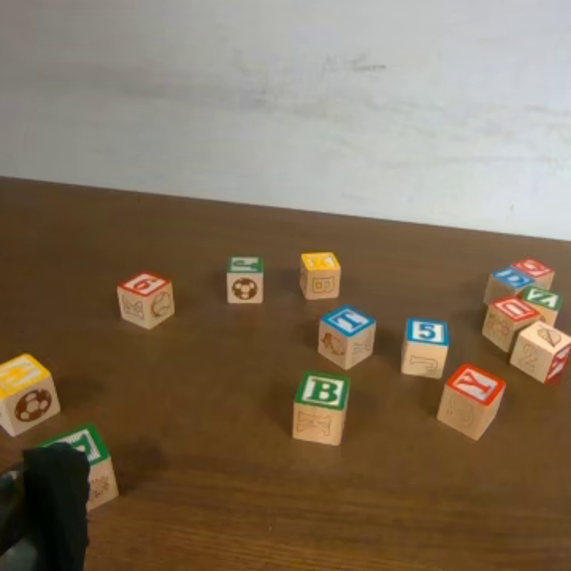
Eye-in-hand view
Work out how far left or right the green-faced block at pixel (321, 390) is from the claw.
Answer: From here, 12 millimeters to the left.
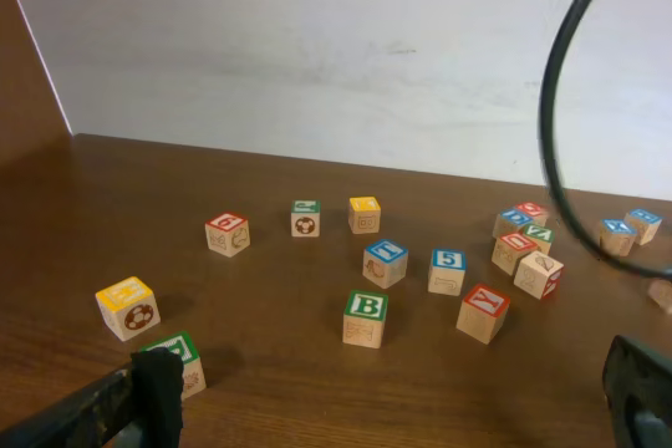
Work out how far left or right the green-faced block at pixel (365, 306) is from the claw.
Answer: From here, 12 millimeters to the left.
